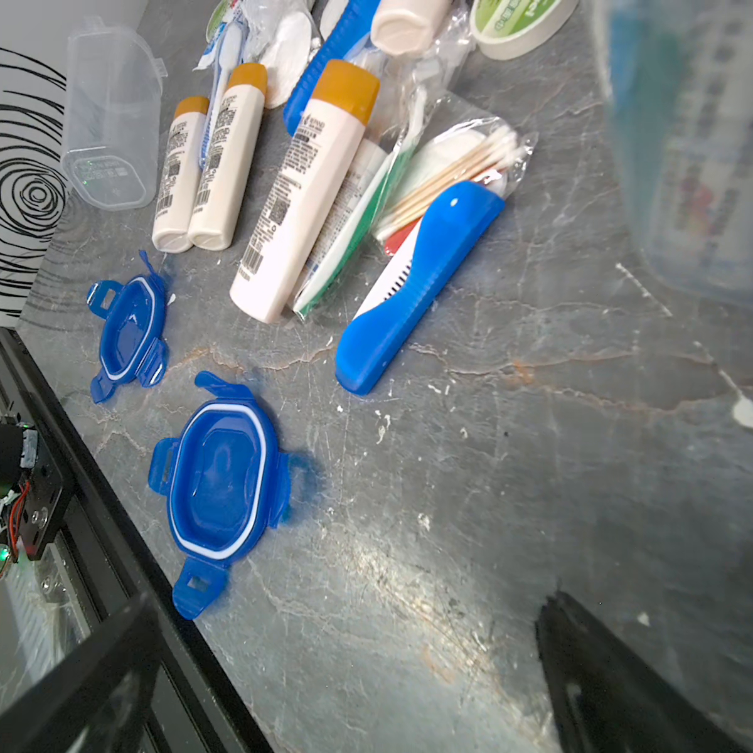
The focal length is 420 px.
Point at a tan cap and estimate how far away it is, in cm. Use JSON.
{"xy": [348, 87], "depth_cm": 19.0}
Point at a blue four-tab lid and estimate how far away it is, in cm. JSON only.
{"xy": [219, 472], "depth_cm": 23.8}
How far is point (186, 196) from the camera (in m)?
0.308
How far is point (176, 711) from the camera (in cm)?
21.4
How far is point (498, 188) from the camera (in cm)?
17.3
